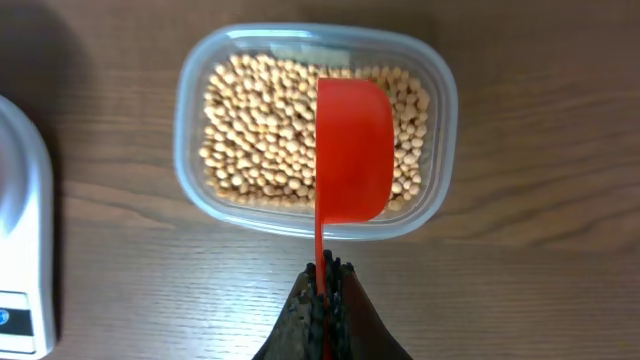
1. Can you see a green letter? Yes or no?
No.
